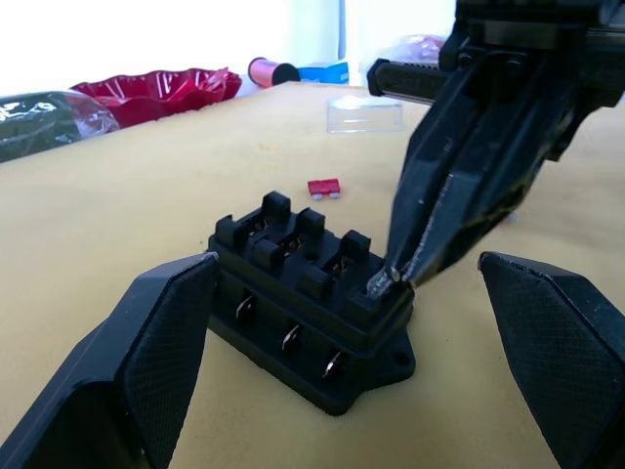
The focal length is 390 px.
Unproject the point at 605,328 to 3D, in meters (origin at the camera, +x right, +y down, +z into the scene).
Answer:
(0.048, 0.015, 0.062)

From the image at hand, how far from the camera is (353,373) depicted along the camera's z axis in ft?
0.362

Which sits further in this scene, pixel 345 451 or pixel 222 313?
pixel 222 313

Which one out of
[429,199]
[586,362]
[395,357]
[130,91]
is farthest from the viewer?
[130,91]

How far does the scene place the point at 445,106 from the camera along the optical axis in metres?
0.108

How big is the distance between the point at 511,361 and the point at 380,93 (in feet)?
0.398

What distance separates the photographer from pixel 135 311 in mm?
67

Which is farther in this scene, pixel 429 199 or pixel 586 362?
pixel 429 199

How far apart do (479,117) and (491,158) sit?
0.017 meters

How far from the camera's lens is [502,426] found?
10.1cm

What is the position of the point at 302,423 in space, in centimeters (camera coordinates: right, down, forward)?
(-0.3, 5.3, 10.8)

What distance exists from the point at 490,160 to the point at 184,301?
0.079 m

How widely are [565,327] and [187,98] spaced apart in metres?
0.474

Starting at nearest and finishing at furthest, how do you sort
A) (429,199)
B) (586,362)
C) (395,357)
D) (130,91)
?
(586,362)
(429,199)
(395,357)
(130,91)

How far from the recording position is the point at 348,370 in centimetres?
11.1

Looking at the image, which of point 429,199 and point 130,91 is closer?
point 429,199

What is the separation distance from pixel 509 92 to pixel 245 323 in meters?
0.106

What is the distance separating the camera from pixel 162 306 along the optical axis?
2.73 inches

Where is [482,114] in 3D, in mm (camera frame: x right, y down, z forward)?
(47, -33, 105)

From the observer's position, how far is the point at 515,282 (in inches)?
3.31

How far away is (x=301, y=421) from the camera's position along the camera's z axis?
10.8 centimetres

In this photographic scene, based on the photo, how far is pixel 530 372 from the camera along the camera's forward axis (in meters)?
0.077

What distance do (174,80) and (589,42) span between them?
1.974 ft
